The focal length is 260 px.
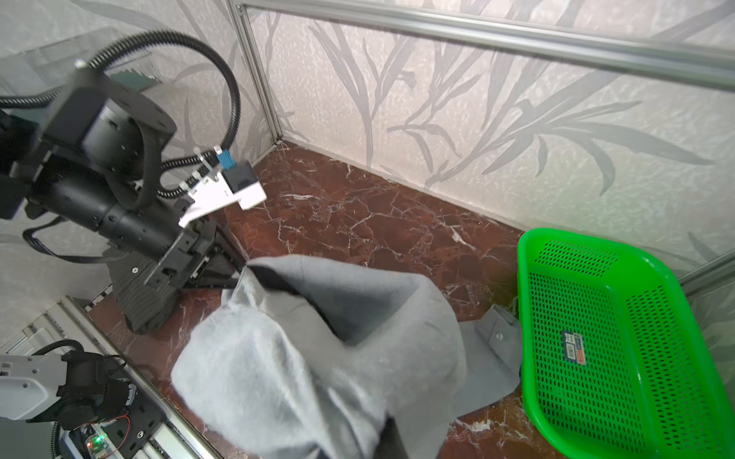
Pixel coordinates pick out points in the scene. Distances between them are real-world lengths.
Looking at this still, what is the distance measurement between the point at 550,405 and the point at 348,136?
0.776 m

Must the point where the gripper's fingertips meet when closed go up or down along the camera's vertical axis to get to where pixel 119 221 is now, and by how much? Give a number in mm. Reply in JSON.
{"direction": "up", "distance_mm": 59}

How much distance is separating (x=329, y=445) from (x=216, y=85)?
0.908m

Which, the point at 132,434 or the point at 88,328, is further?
the point at 88,328

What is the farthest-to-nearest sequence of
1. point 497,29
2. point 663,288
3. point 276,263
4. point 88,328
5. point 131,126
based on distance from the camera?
point 88,328, point 663,288, point 497,29, point 131,126, point 276,263

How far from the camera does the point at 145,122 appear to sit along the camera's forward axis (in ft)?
0.707

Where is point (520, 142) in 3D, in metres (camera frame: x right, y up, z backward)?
(0.360, 0.185, -0.572)

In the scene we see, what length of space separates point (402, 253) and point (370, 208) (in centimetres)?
16.1

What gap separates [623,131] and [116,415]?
40.33 inches

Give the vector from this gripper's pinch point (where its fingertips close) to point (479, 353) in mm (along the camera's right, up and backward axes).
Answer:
(239, -172, -410)

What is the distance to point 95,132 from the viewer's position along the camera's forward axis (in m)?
0.207

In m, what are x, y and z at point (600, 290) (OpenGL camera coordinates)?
(0.531, -0.121, -0.565)

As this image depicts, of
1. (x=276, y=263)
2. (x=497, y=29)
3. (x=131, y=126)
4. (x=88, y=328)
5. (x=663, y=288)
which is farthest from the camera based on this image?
(x=88, y=328)

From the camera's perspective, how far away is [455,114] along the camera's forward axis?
60.5cm

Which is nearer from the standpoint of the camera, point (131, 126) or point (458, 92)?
point (131, 126)

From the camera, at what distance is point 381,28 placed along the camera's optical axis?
563 millimetres

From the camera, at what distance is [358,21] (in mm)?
579

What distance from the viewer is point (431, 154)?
0.710 m

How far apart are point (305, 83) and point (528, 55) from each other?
1.857 feet

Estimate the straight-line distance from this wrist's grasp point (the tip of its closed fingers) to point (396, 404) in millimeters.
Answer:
18

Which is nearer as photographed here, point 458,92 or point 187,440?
point 187,440

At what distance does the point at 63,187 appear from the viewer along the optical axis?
22.1 cm

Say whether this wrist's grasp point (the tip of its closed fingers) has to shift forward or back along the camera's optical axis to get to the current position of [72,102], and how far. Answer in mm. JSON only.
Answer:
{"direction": "forward", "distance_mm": 95}

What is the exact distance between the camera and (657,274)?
0.491 metres

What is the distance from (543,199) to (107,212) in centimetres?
78.8

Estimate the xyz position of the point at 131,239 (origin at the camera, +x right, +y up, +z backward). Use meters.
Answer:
(-0.220, -0.007, -0.251)

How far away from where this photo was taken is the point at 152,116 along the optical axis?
0.771 ft
